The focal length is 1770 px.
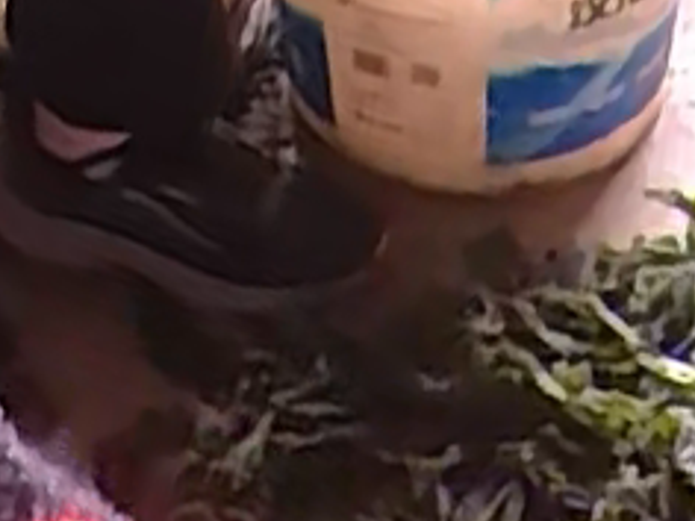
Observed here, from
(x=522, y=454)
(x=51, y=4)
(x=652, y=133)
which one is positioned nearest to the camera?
(x=522, y=454)

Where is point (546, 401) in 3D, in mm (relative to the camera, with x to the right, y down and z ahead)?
(107, 76, 956)

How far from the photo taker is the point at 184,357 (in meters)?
1.077

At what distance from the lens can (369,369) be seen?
1.004 metres

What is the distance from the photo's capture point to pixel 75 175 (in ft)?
3.507

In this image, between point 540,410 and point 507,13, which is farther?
point 507,13

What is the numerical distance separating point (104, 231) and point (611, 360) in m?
0.318

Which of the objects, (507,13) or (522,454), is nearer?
(522,454)

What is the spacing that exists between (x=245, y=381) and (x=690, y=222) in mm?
327

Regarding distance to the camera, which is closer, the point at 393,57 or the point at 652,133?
the point at 393,57

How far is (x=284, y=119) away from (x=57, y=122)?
23.5cm

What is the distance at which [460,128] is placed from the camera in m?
1.130

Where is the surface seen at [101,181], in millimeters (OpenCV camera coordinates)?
(-148, -48, 1075)

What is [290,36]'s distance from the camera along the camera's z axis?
118.4cm

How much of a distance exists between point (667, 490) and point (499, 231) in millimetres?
279

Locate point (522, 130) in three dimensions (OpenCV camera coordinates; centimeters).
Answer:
(11.4, -8.4, 114.5)

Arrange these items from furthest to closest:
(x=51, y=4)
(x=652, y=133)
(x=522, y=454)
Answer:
(x=652, y=133), (x=51, y=4), (x=522, y=454)

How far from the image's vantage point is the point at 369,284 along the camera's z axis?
3.469 ft

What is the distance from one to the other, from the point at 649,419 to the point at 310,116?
13.65 inches

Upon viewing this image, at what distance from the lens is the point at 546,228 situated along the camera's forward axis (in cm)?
117.6

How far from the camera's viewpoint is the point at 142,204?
106.9cm

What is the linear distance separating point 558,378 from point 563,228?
0.241 metres

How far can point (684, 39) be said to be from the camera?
132.3 cm
